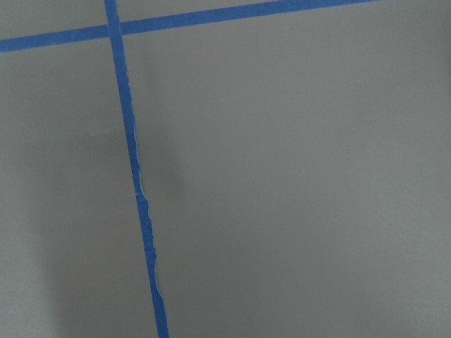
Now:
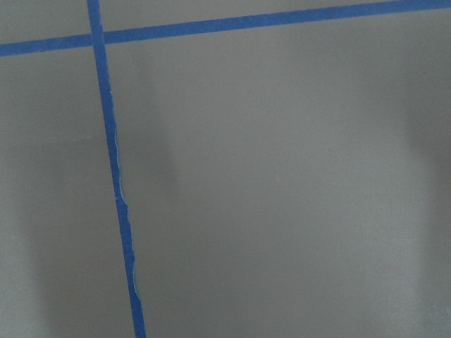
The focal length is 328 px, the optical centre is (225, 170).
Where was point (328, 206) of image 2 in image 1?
[355, 199]
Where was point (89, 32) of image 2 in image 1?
[106, 23]
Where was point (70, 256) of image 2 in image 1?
[90, 254]
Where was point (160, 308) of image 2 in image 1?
[183, 307]
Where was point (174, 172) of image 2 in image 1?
[195, 167]
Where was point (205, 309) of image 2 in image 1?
[229, 307]
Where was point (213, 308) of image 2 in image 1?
[238, 306]
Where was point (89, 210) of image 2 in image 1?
[109, 207]
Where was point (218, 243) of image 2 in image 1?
[241, 239]
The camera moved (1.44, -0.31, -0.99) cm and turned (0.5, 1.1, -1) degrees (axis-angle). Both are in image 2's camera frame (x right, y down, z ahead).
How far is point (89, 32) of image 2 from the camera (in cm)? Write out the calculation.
Match in image 1: (106, 23)
Lens distortion: small
Corrected for the turn = (106, 23) rotated by (-0.5, -1.1, 1) degrees = (102, 23)
Parallax in x = 102 - 89 = 13 px
Pixels from centre = 102 - 225 = -123 px
Depth = (focal length * move right - pixels from centre * move ahead) / parallax = (328 * 1.44 - (-123) * (-0.99)) / 13 = (472.32 - 121.77) / 13 = 350.55 / 13 = 27.0 cm
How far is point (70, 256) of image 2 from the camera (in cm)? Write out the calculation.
Match in image 1: (90, 254)
Lens distortion: small
Corrected for the turn = (90, 254) rotated by (-0.5, -1.1, 1) degrees = (81, 255)
Parallax in x = 81 - 70 = 11 px
Pixels from centre = 81 - 225 = -144 px
Depth = (focal length * move right - pixels from centre * move ahead) / parallax = (328 * 1.44 - (-144) * (-0.99)) / 11 = (472.32 - 142.56) / 11 = 329.76 / 11 = 30.0 cm
